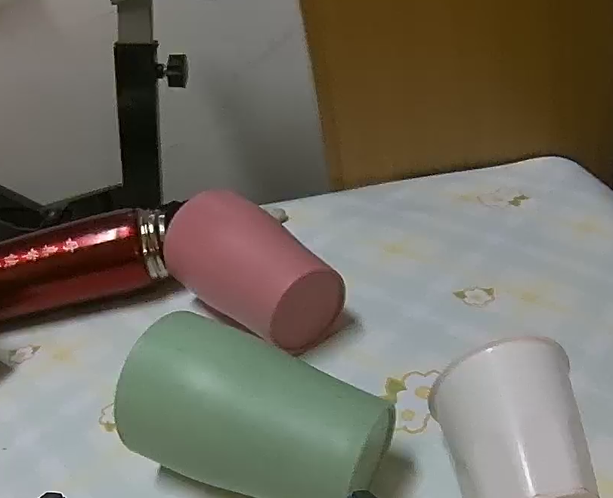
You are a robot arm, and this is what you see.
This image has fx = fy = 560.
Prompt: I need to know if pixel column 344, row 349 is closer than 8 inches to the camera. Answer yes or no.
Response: no

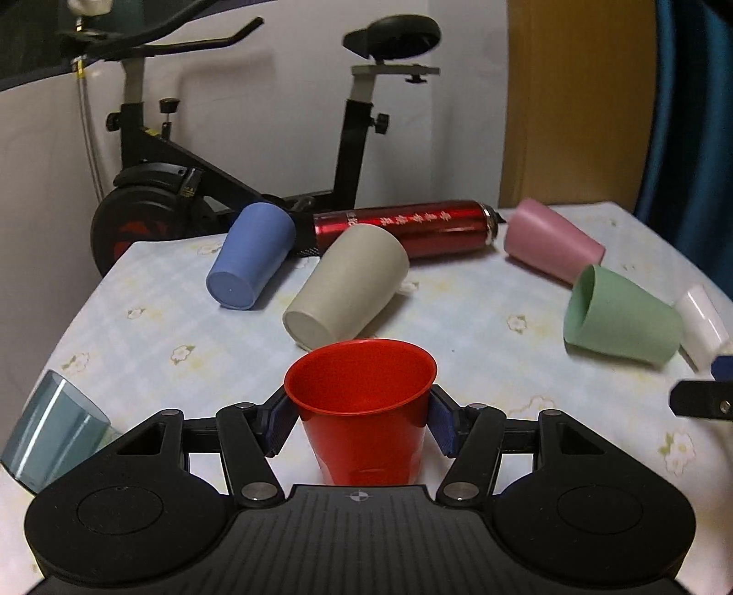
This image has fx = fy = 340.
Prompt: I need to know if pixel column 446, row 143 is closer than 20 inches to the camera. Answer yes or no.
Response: no

